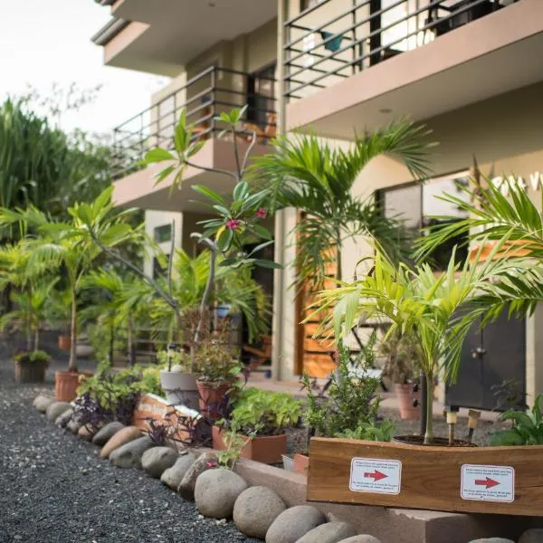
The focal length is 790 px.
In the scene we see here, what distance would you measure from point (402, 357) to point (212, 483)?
3.43 m

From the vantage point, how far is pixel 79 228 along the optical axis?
7.41 meters

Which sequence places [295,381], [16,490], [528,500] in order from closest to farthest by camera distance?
[528,500], [16,490], [295,381]

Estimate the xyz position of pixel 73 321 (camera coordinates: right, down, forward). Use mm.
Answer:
(-2337, 594, 9289)

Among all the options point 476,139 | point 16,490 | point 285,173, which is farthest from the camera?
point 476,139

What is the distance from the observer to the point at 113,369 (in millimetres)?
11703

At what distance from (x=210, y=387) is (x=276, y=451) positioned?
870 mm

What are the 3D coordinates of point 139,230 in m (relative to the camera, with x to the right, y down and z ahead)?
(-1.53, -0.48, 9.16)

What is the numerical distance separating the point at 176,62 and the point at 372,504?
1417 cm

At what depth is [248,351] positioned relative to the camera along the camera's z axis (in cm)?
1367

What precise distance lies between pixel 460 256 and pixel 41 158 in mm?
10254

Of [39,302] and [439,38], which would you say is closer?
[439,38]

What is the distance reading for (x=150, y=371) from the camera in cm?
733

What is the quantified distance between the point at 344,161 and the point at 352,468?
393 cm

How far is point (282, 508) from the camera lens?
4199 mm

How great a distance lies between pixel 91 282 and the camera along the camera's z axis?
10.2 meters

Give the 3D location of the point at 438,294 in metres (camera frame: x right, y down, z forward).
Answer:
(0.77, 0.11, 3.62)

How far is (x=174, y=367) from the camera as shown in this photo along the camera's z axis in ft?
21.5

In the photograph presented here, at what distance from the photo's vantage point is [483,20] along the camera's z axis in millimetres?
6816

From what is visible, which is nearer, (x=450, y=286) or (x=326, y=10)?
(x=450, y=286)

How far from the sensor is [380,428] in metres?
3.96

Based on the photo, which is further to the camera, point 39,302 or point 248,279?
point 39,302

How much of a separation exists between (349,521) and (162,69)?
47.5ft
